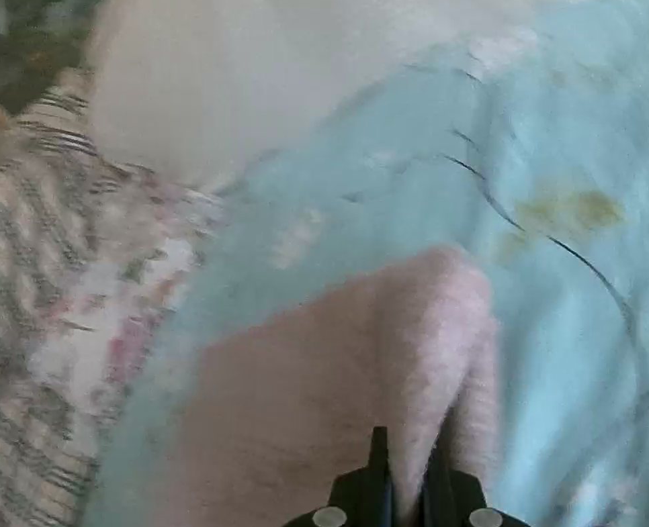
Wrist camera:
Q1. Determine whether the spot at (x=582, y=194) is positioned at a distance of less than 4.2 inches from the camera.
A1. No.

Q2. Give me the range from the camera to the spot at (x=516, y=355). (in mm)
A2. It's 152 millimetres away.

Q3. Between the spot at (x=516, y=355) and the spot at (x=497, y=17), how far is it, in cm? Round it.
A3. It comes to 28 centimetres.

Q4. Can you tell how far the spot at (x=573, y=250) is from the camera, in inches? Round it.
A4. Around 6 inches.

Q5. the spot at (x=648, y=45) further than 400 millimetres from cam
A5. No.

